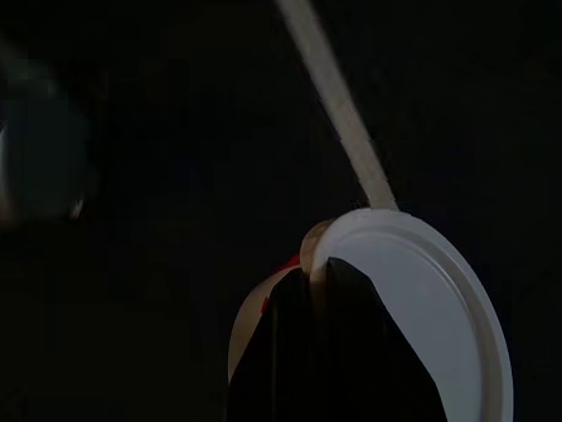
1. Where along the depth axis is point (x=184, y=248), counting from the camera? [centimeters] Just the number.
40.4
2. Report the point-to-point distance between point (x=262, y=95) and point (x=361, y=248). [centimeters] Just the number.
32.2
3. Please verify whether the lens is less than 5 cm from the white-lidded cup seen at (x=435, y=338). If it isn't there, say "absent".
no
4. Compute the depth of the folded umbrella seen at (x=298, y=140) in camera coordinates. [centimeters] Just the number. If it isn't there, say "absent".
absent
